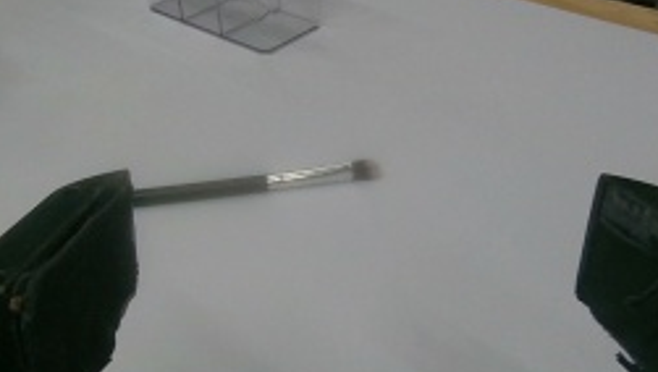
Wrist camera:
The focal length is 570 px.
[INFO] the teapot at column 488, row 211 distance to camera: not found
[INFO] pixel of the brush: column 252, row 182
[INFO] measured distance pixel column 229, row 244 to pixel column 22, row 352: 18 centimeters
